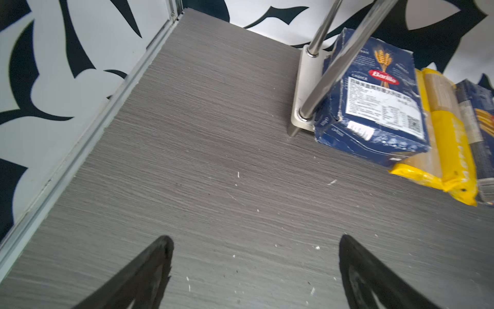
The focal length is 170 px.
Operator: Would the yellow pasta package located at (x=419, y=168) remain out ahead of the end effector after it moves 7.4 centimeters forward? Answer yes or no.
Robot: Yes
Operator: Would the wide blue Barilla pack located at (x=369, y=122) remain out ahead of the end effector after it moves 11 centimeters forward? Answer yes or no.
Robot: Yes
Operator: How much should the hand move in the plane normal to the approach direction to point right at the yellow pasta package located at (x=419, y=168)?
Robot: Right 263 millimeters, then down 60 millimeters
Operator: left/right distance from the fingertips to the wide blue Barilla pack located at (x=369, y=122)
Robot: Right 162 millimeters
